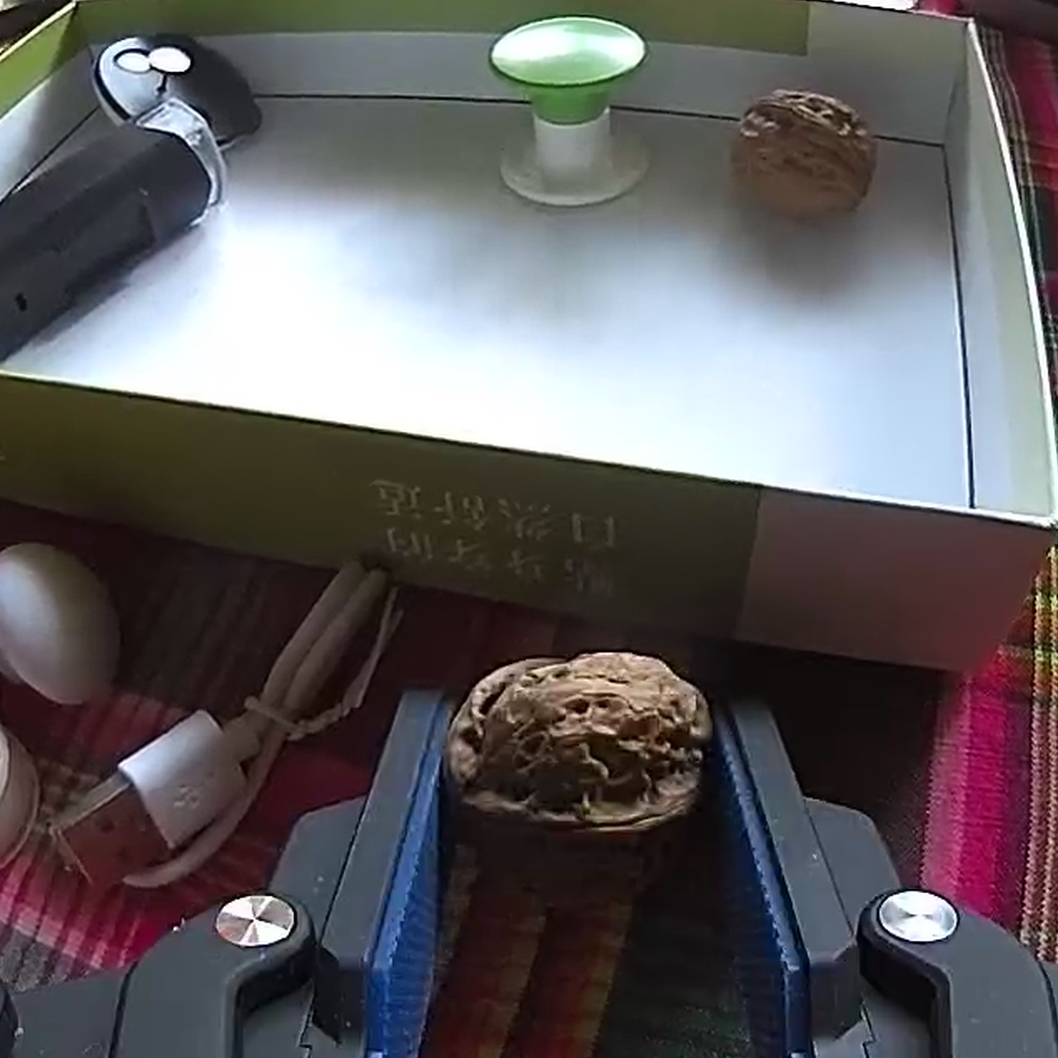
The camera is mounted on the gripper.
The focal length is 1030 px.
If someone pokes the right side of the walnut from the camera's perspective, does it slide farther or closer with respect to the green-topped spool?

closer

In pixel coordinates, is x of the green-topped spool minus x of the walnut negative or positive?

negative

